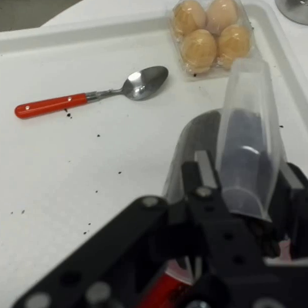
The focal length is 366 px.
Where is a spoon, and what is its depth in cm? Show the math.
Pixel: (58, 104)
Opposite edges: (27, 118), (167, 77)
Size in pixels = √((167 - 27)² + (118 - 77)²) = 146 px
True size ≈ 17.9 cm
Distance = focal length · true size / size in pixels = 366 · 17.9 / 146 = 44.9 cm
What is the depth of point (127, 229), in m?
0.106
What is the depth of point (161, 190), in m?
0.420
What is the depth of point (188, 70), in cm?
47.3
